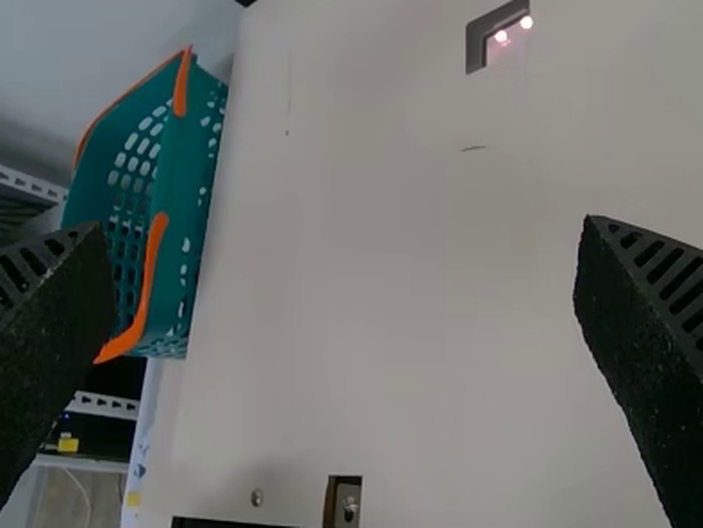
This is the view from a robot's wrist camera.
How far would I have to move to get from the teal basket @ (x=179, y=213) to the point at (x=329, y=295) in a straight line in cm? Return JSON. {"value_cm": 24.9}
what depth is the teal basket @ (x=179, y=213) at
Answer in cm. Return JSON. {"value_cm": 77.6}
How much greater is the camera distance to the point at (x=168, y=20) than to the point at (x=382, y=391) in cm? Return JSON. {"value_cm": 45.4}
